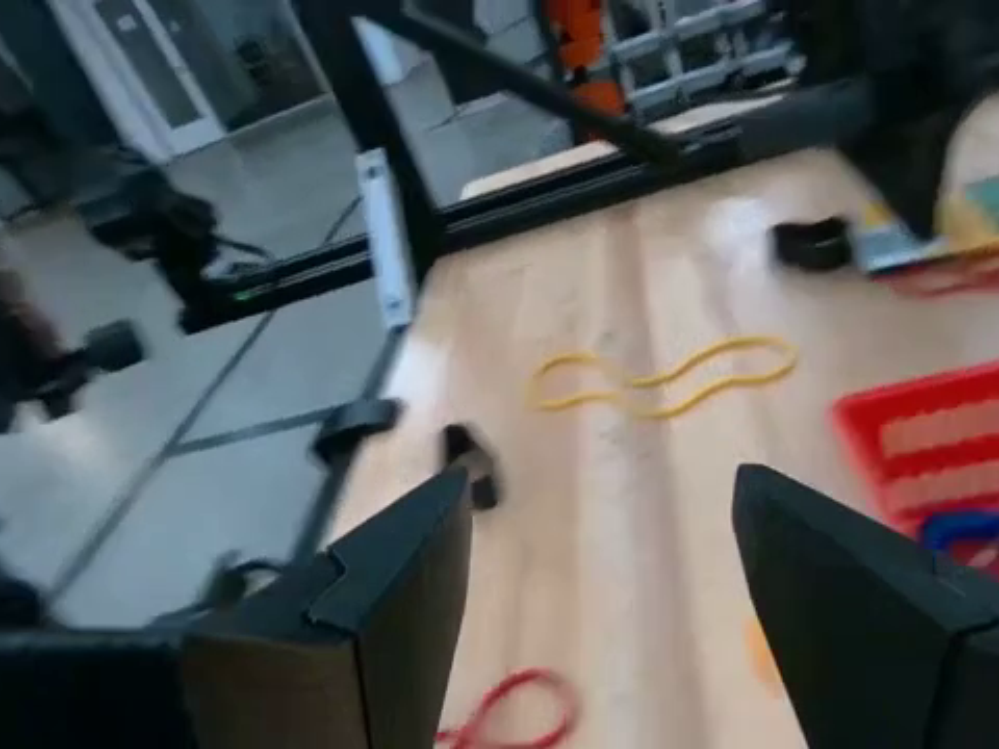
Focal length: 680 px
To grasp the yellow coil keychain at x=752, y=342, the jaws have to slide right.
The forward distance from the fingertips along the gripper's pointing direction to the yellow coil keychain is 25.4 cm.
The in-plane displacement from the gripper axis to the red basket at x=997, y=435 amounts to 14.7 cm to the right and 4.3 cm down.
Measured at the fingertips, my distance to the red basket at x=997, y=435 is 18.9 cm.
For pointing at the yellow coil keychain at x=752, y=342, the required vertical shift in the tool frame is down.
